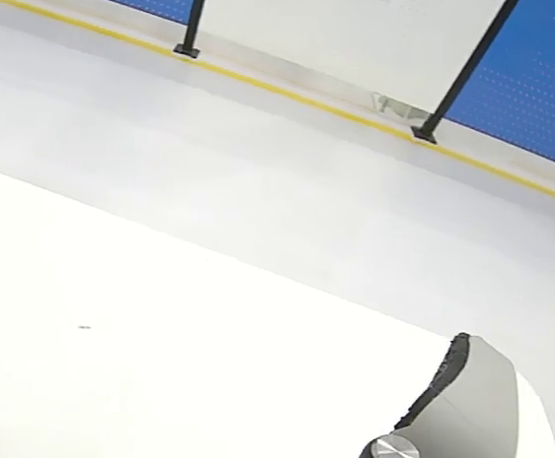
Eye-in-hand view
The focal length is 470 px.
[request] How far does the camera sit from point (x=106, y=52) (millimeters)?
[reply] I'd say 2397 millimeters.
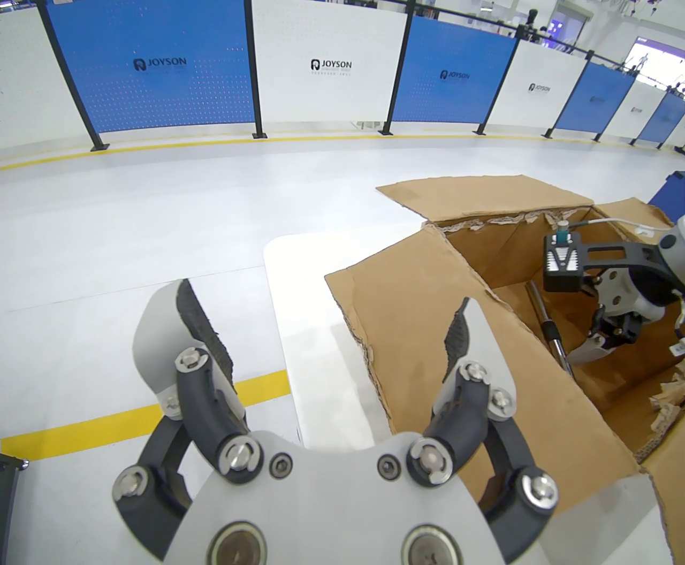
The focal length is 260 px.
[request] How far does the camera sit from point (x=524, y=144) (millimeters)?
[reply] I'd say 3375 millimeters.
